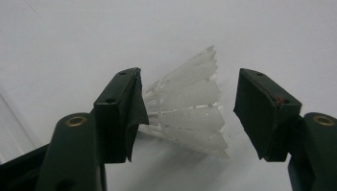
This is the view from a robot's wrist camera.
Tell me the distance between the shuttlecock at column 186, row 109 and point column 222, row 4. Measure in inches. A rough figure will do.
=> around 5 in
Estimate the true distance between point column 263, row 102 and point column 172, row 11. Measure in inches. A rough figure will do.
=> around 5 in
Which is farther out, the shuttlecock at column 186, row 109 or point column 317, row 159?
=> the shuttlecock at column 186, row 109
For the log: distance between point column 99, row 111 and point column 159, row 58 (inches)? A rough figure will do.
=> around 4 in
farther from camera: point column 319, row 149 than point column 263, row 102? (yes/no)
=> no
